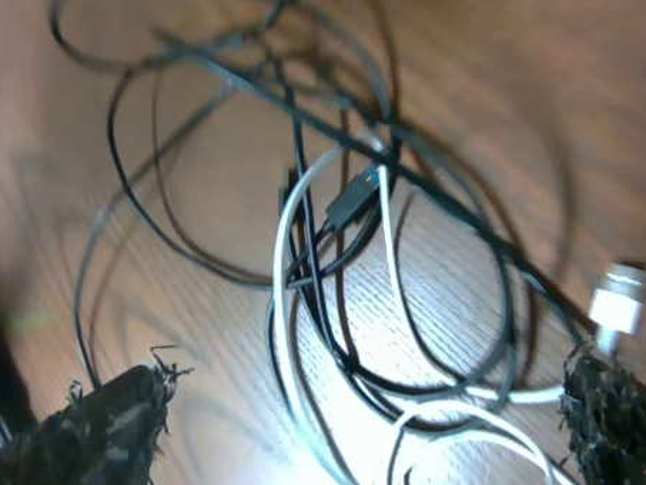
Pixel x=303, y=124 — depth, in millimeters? 274
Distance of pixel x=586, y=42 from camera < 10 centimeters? No.
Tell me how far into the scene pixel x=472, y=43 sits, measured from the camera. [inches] 8.6
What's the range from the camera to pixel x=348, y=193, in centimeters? 24.6
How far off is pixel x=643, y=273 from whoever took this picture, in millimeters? 180
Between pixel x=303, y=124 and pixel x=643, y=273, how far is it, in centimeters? 19.0
